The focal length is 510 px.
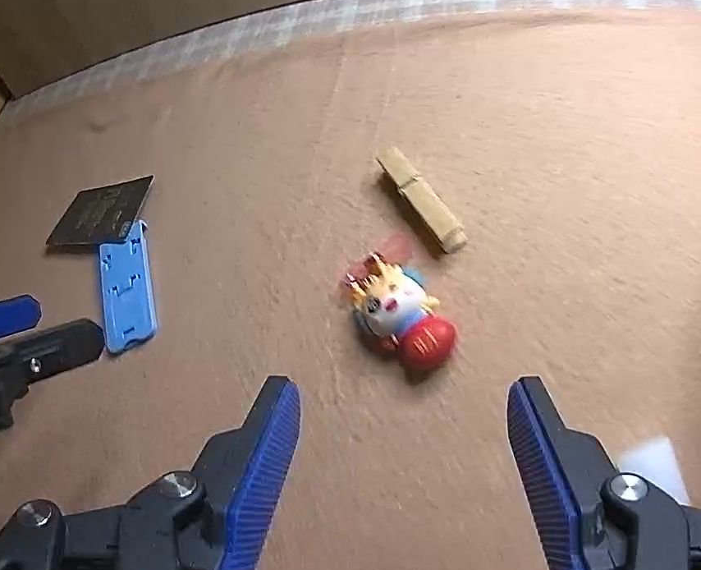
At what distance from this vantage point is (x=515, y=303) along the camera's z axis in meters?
0.200

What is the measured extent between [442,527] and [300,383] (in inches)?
3.41

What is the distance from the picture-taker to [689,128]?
0.197 m

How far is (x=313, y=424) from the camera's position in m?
0.211

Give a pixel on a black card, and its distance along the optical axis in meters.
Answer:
[102,212], 0.315 meters

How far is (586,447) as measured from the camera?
8.7cm

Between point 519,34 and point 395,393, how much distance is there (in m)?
0.210

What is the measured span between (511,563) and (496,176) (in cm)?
16.8

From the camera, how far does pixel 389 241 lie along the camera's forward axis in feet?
0.763

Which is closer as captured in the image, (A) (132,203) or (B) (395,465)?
(B) (395,465)

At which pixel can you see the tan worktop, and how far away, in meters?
(603,116), 0.217 meters

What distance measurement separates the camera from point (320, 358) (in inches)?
8.75

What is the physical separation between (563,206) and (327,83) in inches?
6.43

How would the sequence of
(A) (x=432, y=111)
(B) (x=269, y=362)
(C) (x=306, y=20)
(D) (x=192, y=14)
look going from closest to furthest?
(B) (x=269, y=362) → (A) (x=432, y=111) → (C) (x=306, y=20) → (D) (x=192, y=14)

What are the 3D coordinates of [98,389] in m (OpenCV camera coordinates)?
(-0.146, 0.061, 0.263)

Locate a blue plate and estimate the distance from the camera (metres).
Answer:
(129, 301), 0.272 metres

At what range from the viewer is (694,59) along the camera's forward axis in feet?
0.687

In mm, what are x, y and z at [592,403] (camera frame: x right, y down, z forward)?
(91, 46, 173)

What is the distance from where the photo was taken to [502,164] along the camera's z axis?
0.743 feet

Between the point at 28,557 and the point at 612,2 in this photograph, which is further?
the point at 612,2

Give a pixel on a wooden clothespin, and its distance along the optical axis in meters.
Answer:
(420, 199), 0.221 meters
